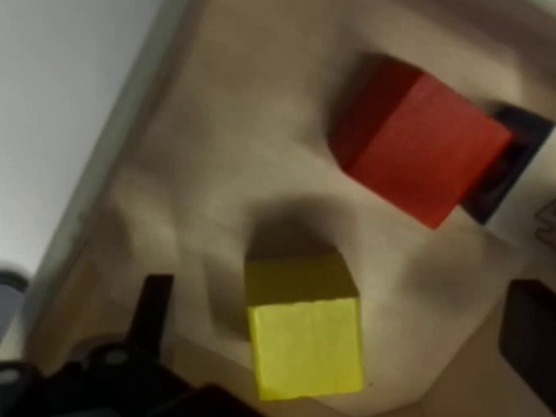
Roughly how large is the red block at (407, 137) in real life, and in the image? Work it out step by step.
Physical size ≈ 3.9 cm
Edge pixels: (353, 100), (474, 183)
Size in pixels = √((474 − 353)² + (183 − 100)²) = 147 px
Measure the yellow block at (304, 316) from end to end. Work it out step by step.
Physical size ≈ 3.9 cm
Edge pixels: (299, 258), (311, 395)
Size in pixels = √((311 − 299)² + (395 − 258)²) = 138 px
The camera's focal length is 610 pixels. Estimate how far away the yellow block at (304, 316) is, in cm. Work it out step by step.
Distance from the camera = focal length × physical size / size in pixels = 610 × 3.9 / 138 = 17.2 cm
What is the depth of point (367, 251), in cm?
18.8
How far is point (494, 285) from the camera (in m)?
0.190
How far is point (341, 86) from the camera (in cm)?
17.0
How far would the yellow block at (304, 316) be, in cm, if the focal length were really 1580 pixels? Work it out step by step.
Distance from the camera = focal length × physical size / size in pixels = 1580 × 3.9 / 138 = 44.7 cm
